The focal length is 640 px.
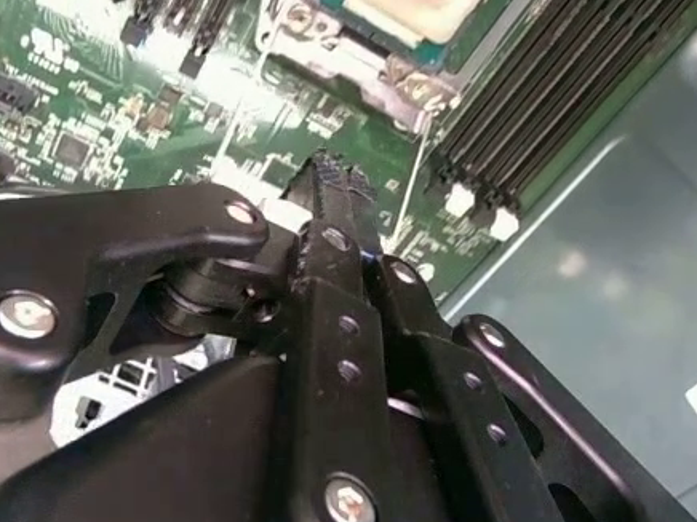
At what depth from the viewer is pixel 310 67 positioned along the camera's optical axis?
19.9 centimetres

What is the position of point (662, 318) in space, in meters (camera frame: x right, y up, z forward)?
(0.085, -0.015, 0.182)

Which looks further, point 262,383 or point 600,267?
point 600,267

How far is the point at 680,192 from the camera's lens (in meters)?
0.196

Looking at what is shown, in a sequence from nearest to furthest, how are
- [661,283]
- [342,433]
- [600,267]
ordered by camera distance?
[342,433], [661,283], [600,267]

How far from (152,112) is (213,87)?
2.4cm

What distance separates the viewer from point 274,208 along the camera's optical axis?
0.470 ft

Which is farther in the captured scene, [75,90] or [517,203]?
[517,203]

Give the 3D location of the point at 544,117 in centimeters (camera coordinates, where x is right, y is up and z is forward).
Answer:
(6.8, 5.0, 22.6)

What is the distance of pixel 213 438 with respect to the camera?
6.9 cm

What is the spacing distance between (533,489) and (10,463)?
6.0cm

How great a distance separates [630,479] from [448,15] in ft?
0.484

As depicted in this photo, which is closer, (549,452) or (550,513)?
(550,513)

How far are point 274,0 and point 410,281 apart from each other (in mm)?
114

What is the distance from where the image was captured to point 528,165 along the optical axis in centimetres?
23.7

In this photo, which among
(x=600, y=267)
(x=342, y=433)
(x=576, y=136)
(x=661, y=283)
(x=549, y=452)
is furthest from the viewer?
(x=576, y=136)

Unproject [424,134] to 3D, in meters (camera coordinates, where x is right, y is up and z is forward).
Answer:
(0.027, 0.045, 0.230)

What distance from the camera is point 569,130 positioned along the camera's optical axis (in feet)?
0.755

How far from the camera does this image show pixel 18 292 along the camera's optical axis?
0.068 meters

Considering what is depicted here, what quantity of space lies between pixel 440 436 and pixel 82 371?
0.171ft

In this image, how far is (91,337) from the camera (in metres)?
0.091

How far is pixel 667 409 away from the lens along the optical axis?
0.169m

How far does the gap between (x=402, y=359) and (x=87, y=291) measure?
52 mm
